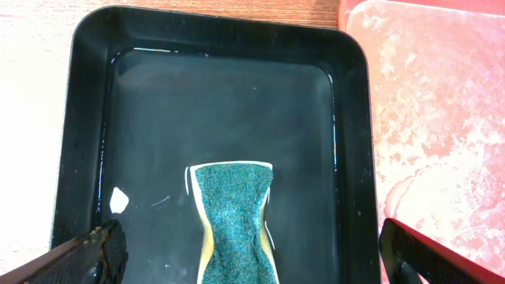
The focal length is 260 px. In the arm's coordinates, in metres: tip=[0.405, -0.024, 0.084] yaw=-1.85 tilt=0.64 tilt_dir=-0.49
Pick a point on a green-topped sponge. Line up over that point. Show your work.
Green-topped sponge: at (236, 225)
Going straight down, the gripper lands at: (235, 214)
Error right in the image ≈ 0.002 m
Error up in the image ≈ -0.007 m
Image right, in the arm's axes = (cos(yaw), sin(yaw)) = (cos(-1.85), sin(-1.85)) = (-0.276, -0.961)
Image up, in the arm's axes = (-sin(yaw), cos(yaw)) = (0.961, -0.276)
Move = error right × image right + error up × image up = 0.002 × (-0.276, -0.961) + (-0.007) × (0.961, -0.276) = (-0.007, 0.000) m
Goal = tip + move = (0.405, -0.024) + (-0.007, 0.000) = (0.398, -0.024) m
Distance to move = √((-0.007)² + 0.000²) = 0.007 m
Lined up already (within 0.02 m)? 0.007 < 0.02, so yes
